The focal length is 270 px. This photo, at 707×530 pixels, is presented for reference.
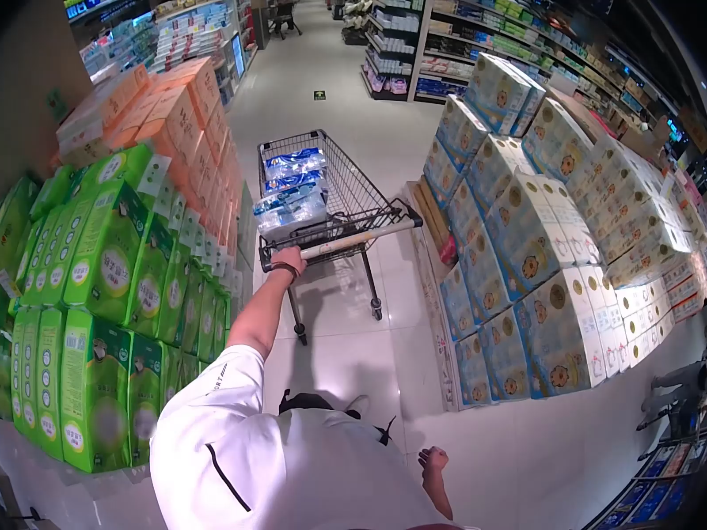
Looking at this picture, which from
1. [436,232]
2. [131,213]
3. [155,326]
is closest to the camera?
[131,213]

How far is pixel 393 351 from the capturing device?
5.146 feet

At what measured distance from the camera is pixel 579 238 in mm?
665

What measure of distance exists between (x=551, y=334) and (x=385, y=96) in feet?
9.866

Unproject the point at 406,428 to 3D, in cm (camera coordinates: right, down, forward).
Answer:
(31.9, 94.6, 135.6)

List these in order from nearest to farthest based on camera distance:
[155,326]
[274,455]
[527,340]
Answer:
[274,455], [155,326], [527,340]

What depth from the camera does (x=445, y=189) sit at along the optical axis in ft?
4.850

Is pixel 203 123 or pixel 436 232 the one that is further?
pixel 436 232

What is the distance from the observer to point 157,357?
54.0 cm

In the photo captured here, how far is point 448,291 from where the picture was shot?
143.1cm

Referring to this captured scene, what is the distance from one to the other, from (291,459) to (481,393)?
1.177 metres

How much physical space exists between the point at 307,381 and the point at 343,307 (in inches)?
20.09

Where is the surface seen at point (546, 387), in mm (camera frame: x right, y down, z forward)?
(632, 385, 649)

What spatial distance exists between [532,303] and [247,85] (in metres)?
3.893

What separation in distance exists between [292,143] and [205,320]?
95.4 cm

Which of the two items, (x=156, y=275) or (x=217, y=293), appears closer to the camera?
(x=156, y=275)

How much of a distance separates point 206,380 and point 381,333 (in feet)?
4.631

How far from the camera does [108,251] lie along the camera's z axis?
1.330ft

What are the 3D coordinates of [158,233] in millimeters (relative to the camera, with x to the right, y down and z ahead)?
(-551, -98, 626)

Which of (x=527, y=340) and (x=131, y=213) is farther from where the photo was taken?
(x=527, y=340)

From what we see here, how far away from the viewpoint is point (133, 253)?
0.513 meters

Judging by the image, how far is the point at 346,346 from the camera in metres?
1.582

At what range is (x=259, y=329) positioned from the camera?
1.449ft
